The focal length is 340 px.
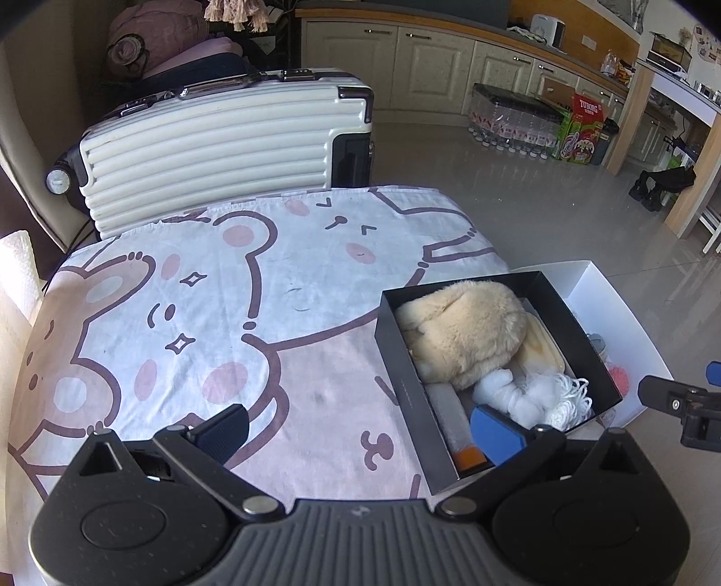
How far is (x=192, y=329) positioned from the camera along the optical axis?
34.6 cm

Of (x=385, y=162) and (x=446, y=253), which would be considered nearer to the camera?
(x=446, y=253)

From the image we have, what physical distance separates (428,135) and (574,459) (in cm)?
140.1

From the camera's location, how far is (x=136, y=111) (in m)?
0.35

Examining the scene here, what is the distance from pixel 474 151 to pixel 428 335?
46.43 inches

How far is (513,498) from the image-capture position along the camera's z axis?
0.06 meters

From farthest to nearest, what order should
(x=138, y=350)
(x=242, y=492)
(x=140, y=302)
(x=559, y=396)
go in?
(x=140, y=302)
(x=138, y=350)
(x=559, y=396)
(x=242, y=492)

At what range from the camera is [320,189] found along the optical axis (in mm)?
504

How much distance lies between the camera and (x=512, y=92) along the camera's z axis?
44.29 inches

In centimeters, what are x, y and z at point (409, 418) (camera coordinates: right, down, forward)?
(4.3, 7.7, 28.2)

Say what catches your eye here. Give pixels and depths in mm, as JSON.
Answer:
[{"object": "white box", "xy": [622, 315], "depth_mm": 515}, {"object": "black box", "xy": [394, 355], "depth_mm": 298}, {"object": "white ribbed suitcase", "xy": [225, 145], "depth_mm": 411}, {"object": "beige plush toy", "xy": [464, 329], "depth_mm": 279}, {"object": "bear-print cloth", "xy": [203, 293], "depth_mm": 379}]

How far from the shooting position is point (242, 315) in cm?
36.3

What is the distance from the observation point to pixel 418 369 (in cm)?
27.5

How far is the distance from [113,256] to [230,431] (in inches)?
18.63

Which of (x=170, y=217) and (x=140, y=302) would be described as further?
(x=170, y=217)

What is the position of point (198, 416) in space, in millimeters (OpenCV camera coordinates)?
(-153, 82, 287)

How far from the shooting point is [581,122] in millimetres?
1087

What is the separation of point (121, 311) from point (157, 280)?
0.07 m
